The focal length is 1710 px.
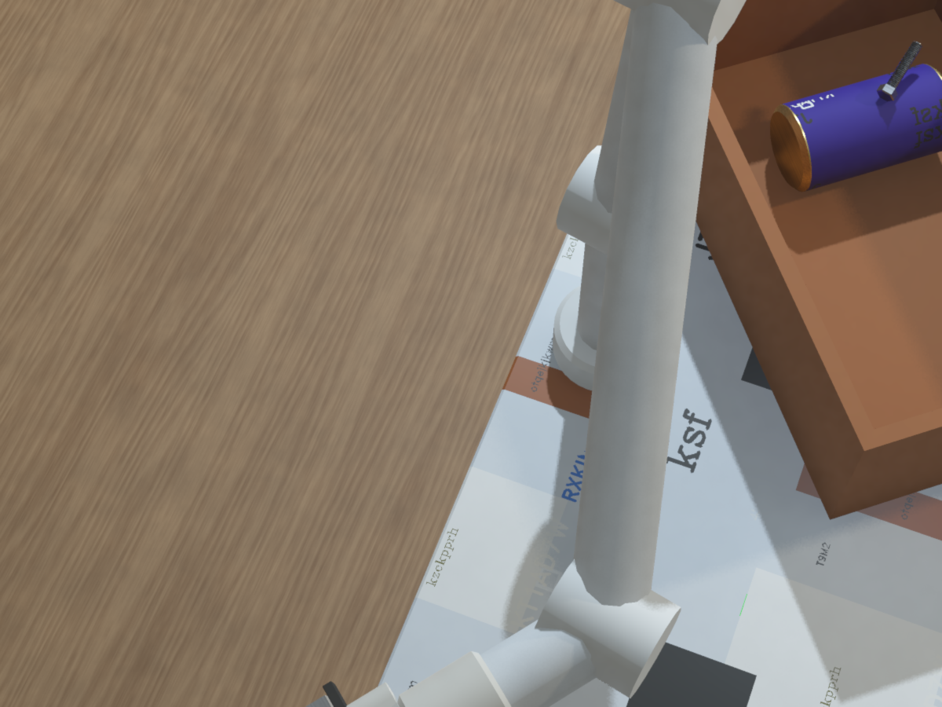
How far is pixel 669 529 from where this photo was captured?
1.16 metres

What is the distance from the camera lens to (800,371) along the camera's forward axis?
44.58 inches

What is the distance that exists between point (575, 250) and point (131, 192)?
103.8cm

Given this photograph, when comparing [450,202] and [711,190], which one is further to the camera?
[450,202]

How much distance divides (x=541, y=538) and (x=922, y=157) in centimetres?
42.1

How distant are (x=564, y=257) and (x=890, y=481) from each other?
0.29 m

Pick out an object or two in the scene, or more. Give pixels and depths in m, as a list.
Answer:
- bolt [896, 77]: 1.225 m

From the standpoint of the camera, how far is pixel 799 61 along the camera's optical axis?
4.355 ft

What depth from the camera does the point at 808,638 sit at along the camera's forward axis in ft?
3.70

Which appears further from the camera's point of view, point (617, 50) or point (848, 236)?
point (617, 50)

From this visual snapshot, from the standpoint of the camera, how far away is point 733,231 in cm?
118.5

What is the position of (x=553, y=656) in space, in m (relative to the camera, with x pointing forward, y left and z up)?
(0.932, -0.045, -0.165)

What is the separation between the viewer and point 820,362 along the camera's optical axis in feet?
3.57

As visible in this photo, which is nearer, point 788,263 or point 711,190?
point 788,263

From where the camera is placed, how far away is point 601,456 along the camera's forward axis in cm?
92.3

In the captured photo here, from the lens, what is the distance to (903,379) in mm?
1206

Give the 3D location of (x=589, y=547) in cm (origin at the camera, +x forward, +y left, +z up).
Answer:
(93.4, -6.5, -10.6)

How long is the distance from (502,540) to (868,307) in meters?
0.32
